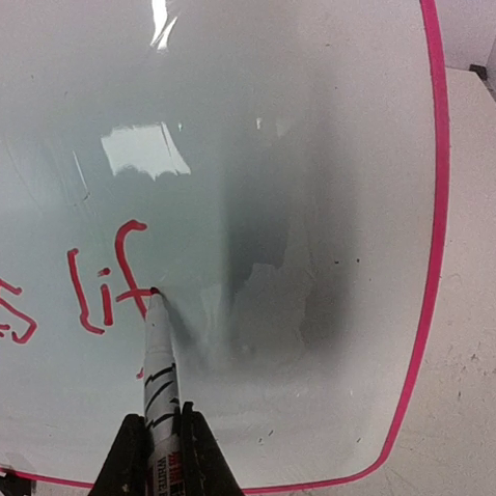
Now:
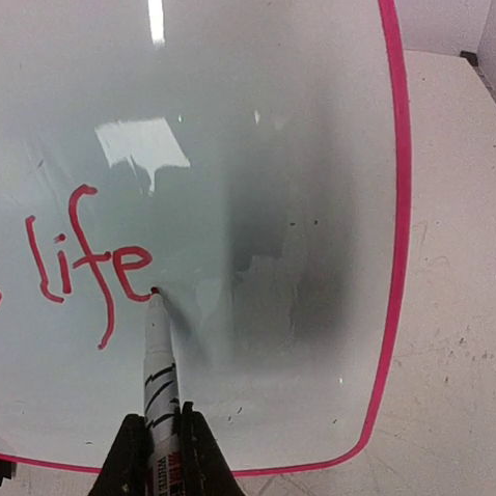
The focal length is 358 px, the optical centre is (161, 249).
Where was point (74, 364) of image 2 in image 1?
[109, 391]
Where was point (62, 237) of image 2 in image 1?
[105, 269]
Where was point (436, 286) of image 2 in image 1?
[449, 304]
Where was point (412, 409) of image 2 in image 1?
[426, 423]
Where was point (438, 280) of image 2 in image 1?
[451, 298]
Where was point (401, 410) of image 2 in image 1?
[416, 425]
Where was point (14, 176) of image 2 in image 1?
[55, 207]
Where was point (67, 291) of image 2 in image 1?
[109, 322]
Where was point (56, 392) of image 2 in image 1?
[88, 417]
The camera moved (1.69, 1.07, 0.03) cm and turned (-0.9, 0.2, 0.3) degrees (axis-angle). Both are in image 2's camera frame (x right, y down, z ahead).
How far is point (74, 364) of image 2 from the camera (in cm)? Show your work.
In image 1: (109, 391)
Lens distortion: too large to triangulate
Estimated depth ≈ 16.5 cm
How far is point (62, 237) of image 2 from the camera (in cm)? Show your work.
In image 1: (105, 269)
Lens distortion: small
Without the rotation = (105, 269) rotated by (0.9, -0.2, -0.3) degrees = (104, 264)
Parallax in x = 104 - 62 = 42 px
Pixels from centre = 104 - 161 = -57 px
Depth = (focal length × move right - pixels from centre × move ahead) / parallax = (358 × 1.69 - (-57) × 0.03) / 42 = (605.02 - (-1.71)) / 42 = 606.73 / 42 = 14.4 cm
